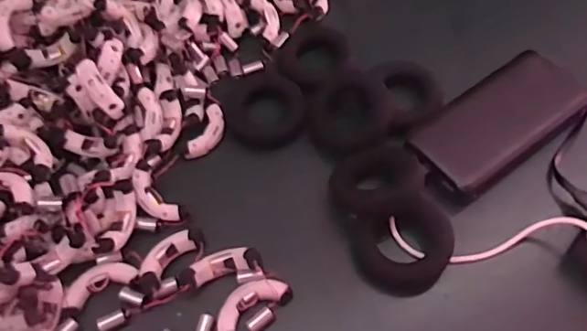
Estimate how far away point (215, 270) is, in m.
0.384
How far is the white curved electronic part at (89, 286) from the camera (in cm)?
39.2
